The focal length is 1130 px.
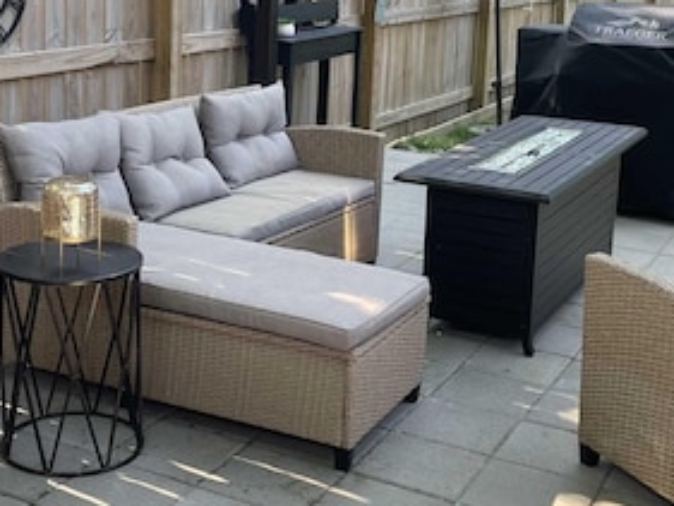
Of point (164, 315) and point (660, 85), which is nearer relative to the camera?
point (164, 315)

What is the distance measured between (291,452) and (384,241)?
8.75 ft

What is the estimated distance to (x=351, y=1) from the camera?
26.0 ft

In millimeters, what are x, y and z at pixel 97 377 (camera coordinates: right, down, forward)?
(-852, 443, 3992)

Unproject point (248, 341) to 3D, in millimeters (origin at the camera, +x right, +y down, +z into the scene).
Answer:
(-285, 281, 3623)

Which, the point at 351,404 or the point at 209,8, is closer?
the point at 351,404

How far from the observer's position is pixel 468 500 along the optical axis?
3.47 meters

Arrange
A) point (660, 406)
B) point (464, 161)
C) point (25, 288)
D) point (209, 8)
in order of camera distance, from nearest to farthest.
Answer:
point (660, 406) → point (25, 288) → point (464, 161) → point (209, 8)

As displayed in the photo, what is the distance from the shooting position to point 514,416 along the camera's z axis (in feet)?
13.5

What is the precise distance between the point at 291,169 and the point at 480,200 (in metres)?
1.35

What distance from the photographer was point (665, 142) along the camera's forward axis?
6945mm

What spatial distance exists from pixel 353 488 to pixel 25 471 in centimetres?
100

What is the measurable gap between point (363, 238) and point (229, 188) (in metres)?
0.78

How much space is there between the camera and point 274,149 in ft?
18.3

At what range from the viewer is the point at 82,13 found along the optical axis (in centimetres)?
527

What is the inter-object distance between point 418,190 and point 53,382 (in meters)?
3.86

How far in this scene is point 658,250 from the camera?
20.7 ft

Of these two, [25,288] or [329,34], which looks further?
[329,34]

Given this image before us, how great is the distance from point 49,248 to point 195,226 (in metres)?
1.03

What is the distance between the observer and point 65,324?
3949 millimetres

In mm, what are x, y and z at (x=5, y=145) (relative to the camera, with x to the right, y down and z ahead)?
(-1243, -402, 4132)

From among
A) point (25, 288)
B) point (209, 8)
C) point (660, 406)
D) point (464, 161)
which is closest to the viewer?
point (660, 406)

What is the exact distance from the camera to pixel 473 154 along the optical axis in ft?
17.0
